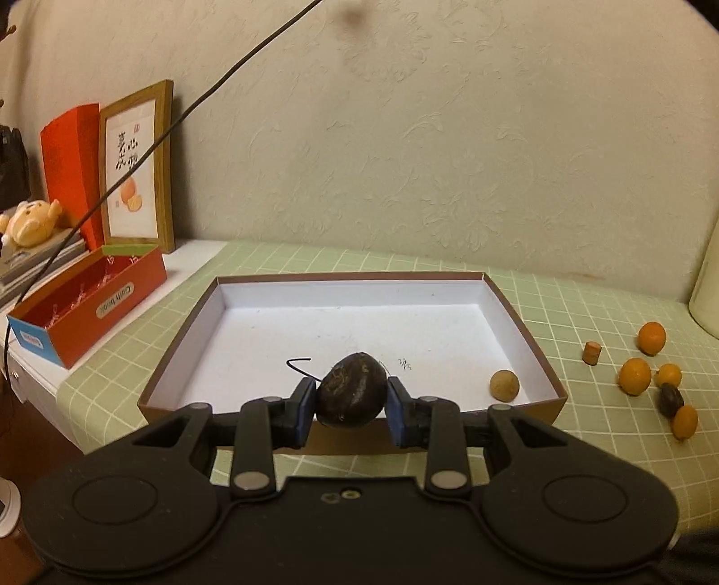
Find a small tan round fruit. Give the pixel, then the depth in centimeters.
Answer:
(504, 385), 25.7 centimeters

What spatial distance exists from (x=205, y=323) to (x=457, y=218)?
1.306 feet

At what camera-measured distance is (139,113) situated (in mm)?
489

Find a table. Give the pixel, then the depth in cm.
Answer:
[584,306], 39.9 cm

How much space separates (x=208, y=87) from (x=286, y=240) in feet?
1.12

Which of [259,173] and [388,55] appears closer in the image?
[388,55]

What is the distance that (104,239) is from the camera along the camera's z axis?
0.64m

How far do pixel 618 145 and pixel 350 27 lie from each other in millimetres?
455

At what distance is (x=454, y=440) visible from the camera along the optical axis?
0.247 feet

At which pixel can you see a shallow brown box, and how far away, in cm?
[521, 331], 29.3 cm

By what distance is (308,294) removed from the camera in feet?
1.29

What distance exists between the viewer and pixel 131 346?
1.096 feet

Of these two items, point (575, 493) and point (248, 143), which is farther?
point (248, 143)

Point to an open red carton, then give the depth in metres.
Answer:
(130, 288), 0.402 metres

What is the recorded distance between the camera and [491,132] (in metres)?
0.42

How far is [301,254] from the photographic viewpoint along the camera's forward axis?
535 millimetres

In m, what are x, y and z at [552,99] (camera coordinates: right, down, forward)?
(0.295, -0.304, 0.361)

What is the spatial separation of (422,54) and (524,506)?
1.745ft

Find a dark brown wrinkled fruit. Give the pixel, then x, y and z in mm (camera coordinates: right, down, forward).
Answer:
[352, 395], at (-1, 37, 135)

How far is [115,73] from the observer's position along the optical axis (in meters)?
0.49

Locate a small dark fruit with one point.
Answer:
(671, 399)

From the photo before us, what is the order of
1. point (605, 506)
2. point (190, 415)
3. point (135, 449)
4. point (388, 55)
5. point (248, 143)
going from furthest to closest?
point (248, 143) → point (388, 55) → point (190, 415) → point (135, 449) → point (605, 506)

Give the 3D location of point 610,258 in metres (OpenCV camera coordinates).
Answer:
(0.443, -0.080, 0.447)
